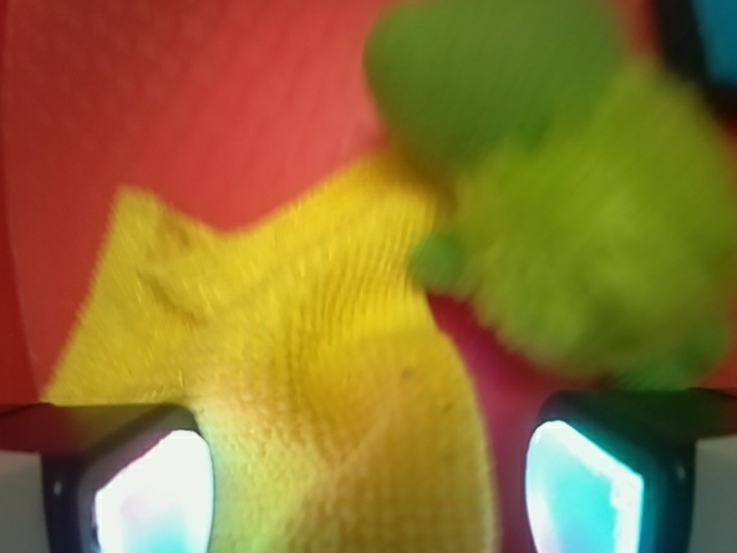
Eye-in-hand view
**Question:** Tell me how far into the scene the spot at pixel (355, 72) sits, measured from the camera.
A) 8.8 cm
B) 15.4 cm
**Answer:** A)

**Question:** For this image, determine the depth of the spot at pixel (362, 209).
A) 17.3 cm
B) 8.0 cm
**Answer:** B)

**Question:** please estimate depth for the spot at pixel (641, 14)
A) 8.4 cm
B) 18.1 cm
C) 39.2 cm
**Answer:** A)

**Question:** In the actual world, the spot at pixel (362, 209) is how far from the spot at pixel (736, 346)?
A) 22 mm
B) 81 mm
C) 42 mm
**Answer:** B)

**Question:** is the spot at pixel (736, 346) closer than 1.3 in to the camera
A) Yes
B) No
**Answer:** B)

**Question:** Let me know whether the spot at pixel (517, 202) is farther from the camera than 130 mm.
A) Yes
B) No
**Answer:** B)

